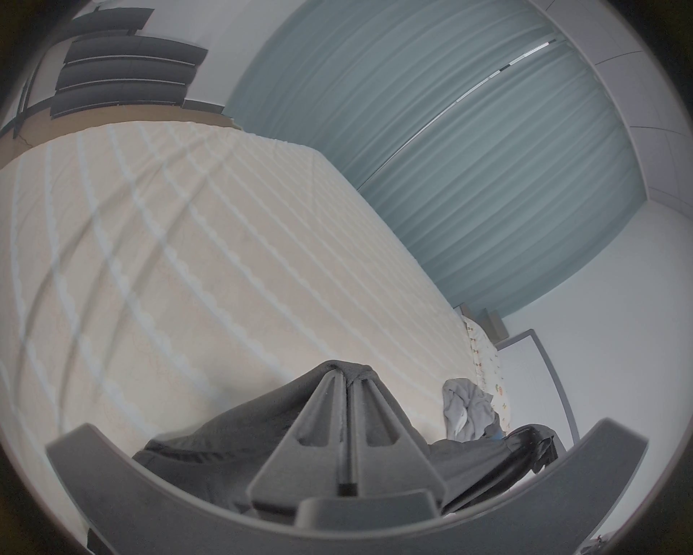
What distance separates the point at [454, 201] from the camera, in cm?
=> 116.0 cm
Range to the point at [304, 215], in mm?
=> 479 mm
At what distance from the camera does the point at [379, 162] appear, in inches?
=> 47.4 in
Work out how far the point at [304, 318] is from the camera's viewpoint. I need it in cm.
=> 30.3 cm
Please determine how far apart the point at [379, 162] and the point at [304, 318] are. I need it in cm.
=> 130.2 cm
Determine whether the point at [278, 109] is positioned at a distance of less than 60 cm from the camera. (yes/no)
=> No
